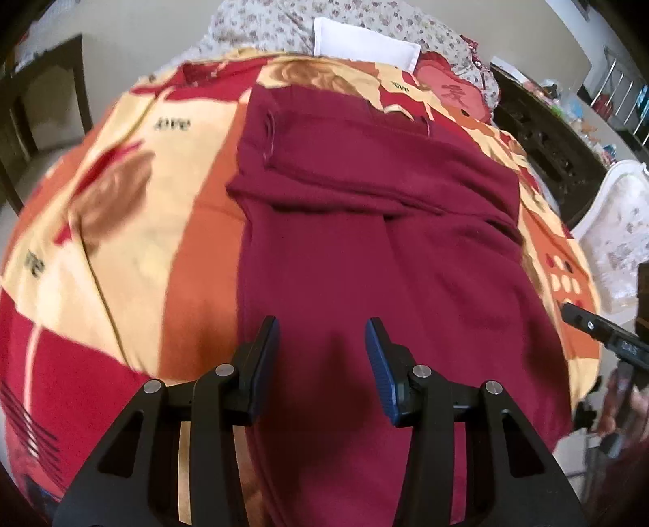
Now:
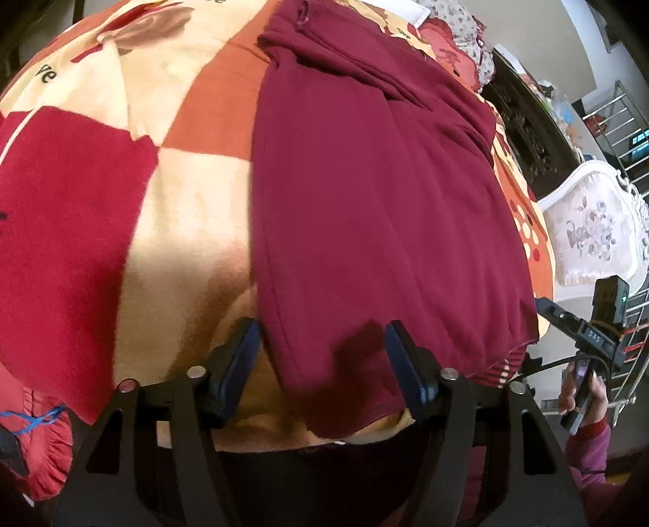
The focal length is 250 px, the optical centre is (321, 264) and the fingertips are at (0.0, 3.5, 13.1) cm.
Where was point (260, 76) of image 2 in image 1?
[236, 252]
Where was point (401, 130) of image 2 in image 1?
[408, 267]
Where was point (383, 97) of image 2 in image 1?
[381, 222]
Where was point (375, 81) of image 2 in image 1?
[367, 205]
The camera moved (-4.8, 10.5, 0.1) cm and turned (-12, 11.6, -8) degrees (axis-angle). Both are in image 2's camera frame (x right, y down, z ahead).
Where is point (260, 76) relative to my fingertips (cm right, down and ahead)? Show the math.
Same point in image 1: (236, 252)
Lens distortion: too large to triangulate
Depth ≈ 16.5 cm
Right of the camera ≈ -5.2 cm
Down from the camera ≈ -16.1 cm
From the fingertips = (right, down, depth) - fingertips = (-5.2, -16.1, 16.5) - (0.0, 3.5, 13.1) = (-5.2, -19.6, 3.4) cm
Between the fingers? no
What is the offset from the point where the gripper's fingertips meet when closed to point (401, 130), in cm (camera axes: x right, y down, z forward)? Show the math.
Same point in image 1: (408, 267)
Lens distortion: too large to triangulate
Depth ≈ 22.5 cm
Right of the camera ≈ 8.5 cm
Down from the camera ≈ -14.1 cm
From the fingertips = (right, down, depth) - fingertips = (8.5, -14.1, 22.5) - (0.0, 3.5, 13.1) = (8.5, -17.6, 9.4) cm
Between the fingers? no
